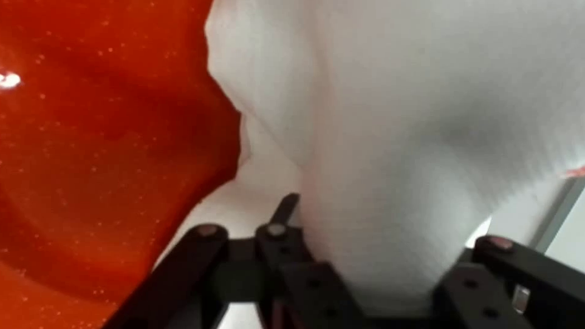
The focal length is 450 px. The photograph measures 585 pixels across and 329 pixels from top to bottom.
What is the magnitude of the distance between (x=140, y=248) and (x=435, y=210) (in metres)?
0.14

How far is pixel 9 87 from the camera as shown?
147 millimetres

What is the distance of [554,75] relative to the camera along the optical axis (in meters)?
0.09

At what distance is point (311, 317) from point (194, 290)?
3.0cm

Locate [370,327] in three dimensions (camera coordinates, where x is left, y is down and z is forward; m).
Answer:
(-0.014, 0.030, 0.084)

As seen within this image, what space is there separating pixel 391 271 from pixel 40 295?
15.0 centimetres

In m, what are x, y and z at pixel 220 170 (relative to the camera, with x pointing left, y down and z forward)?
(0.034, 0.003, 0.206)

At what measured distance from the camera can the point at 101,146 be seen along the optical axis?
0.565 feet

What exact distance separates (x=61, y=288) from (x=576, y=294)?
18.1 centimetres

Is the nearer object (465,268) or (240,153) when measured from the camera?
(465,268)

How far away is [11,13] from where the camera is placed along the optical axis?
139 millimetres

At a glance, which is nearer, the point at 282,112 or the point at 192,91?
the point at 282,112

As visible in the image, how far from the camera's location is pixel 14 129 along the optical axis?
153 millimetres

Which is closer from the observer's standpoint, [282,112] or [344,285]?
[344,285]

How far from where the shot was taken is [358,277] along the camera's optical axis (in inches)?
4.28

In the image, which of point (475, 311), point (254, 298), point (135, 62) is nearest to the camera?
point (475, 311)

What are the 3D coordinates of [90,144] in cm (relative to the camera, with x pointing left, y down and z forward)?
(7.9, -0.8, 17.0)

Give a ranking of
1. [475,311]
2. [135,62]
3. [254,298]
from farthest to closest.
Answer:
[135,62] → [254,298] → [475,311]

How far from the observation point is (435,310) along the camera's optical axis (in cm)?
10.6

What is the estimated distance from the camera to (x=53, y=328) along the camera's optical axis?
0.19 meters

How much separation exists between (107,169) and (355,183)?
114 mm

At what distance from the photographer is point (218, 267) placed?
11.8 cm
